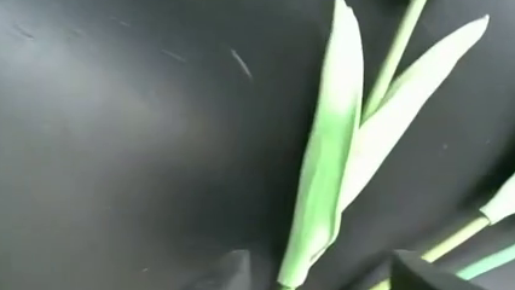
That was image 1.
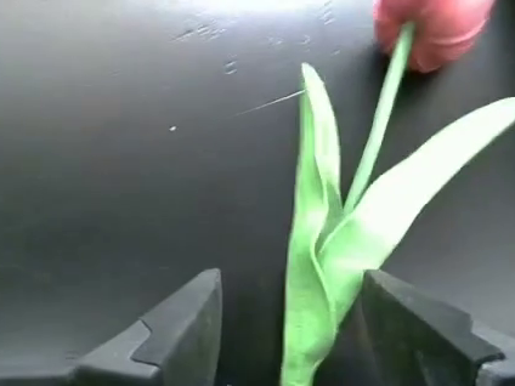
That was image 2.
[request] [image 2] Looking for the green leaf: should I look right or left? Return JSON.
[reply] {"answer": "right"}
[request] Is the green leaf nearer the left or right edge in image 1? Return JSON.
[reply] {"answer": "right"}
